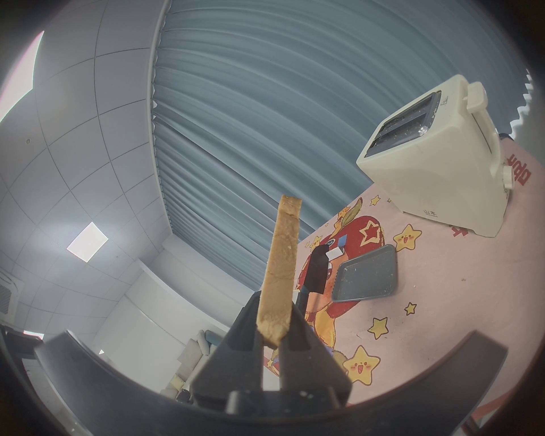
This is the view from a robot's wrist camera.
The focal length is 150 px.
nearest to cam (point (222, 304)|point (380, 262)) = point (380, 262)
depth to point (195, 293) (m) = 3.197
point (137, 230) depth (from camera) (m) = 2.214
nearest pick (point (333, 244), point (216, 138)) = point (333, 244)
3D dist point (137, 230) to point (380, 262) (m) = 3.434
